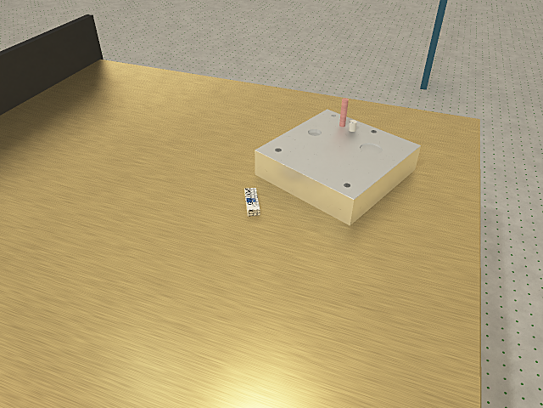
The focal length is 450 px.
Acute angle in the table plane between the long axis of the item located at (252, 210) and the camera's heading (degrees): 8
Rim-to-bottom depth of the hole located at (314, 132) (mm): 7
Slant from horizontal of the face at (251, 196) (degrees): 0
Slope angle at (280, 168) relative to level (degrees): 89
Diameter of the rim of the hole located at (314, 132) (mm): 26
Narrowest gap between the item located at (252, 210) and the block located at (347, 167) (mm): 40
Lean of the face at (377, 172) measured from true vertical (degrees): 89
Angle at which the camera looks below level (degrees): 39
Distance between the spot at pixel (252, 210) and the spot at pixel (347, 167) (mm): 175
